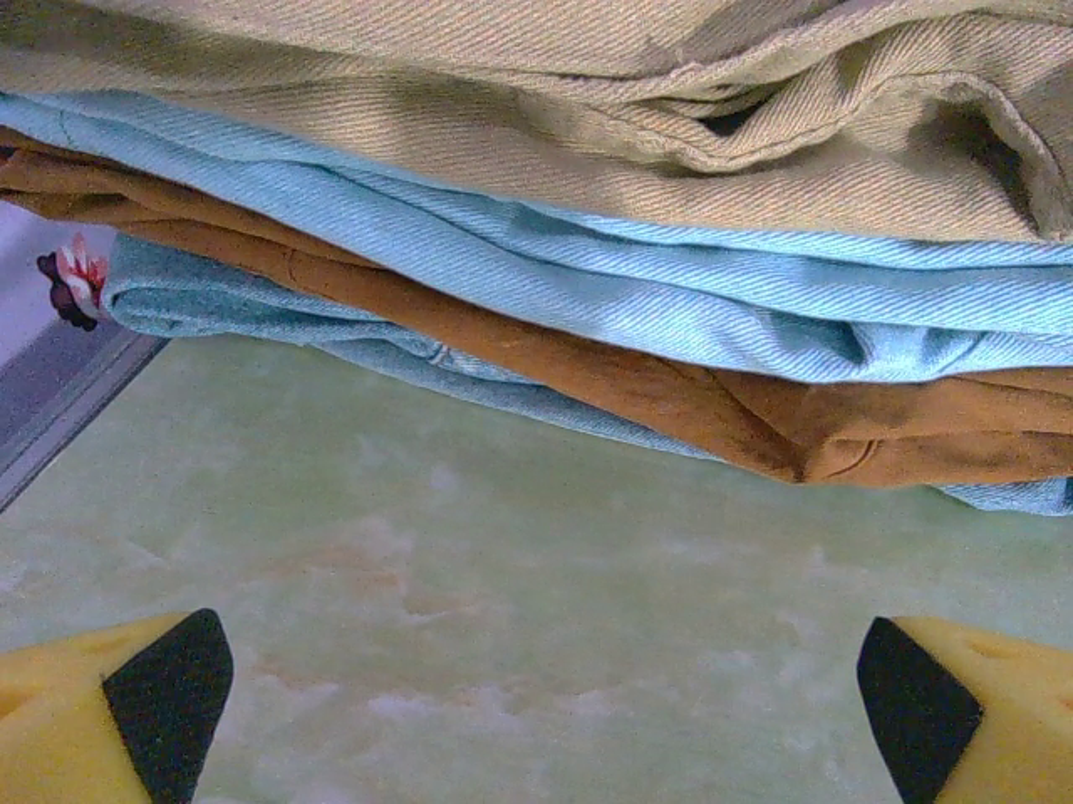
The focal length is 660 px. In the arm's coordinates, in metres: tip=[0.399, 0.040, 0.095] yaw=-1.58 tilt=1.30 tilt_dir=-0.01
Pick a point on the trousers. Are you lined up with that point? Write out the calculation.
Trousers: pixel (554, 101)
Where the gripper would land, going straight down: (546, 778)
Gap right in the image ≈ 0.002 m
Gap up in the image ≈ 0.098 m
Image right, in the arm's axes = (cos(yaw), sin(yaw)) = (cos(-1.58), sin(-1.58)) = (-0.009, -1.000)
Image up, in the arm's axes = (-sin(yaw), cos(yaw)) = (1.000, -0.009)
Move = gap right × image right + gap up × image up = 0.002 × (-0.009, -1.000) + 0.098 × (1.000, -0.009) = (0.098, -0.003) m
Target = tip + move = (0.399, 0.040) + (0.098, -0.003) = (0.497, 0.037) m
Distance to move = √(0.098² + (-0.003)²) = 0.098 m
Lined up (within 0.02 m)? 0.098 ≥ 0.02, so no
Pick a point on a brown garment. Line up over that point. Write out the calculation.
Brown garment: pixel (805, 427)
Where the gripper would land, going straight down: (546, 778)
Gap right in the image ≈ 0.072 m
Gap up in the image ≈ 0.081 m
Image right, in the arm's axes = (cos(yaw), sin(yaw)) = (cos(-1.58), sin(-1.58)) = (-0.009, -1.000)
Image up, in the arm's axes = (-sin(yaw), cos(yaw)) = (1.000, -0.009)
Move = gap right × image right + gap up × image up = 0.072 × (-0.009, -1.000) + 0.081 × (1.000, -0.009) = (0.080, -0.073) m
Target = tip + move = (0.399, 0.040) + (0.080, -0.073) = (0.479, -0.033) m
Distance to move = √(0.080² + (-0.073)²) = 0.108 m
Already lined up (within 0.02 m)? 0.108 ≥ 0.02, so no
